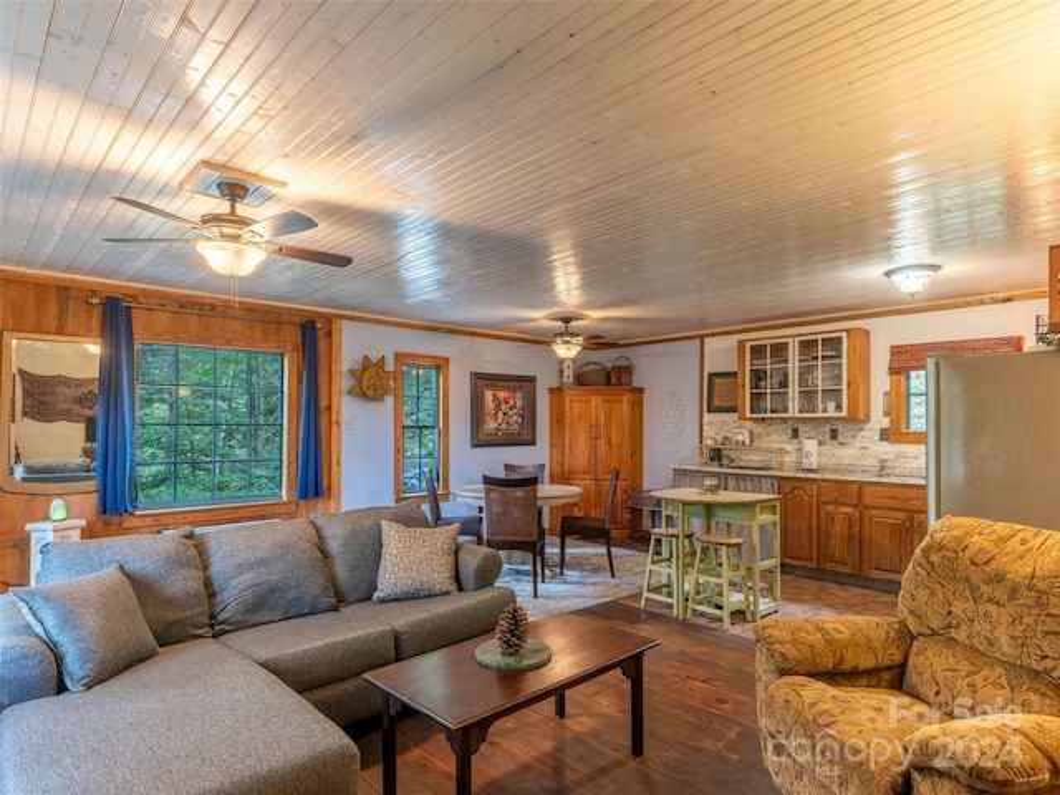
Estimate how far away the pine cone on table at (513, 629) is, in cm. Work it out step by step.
Edge pixels: (511, 603), (511, 656)
Actual size ~ 20.9 cm
Apparent size = 656 - 603 = 53 px
Focal length ~ 600 px
Depth = focal length * actual size / apparent size = 600 * 20.9 / 53 = 236.6 cm
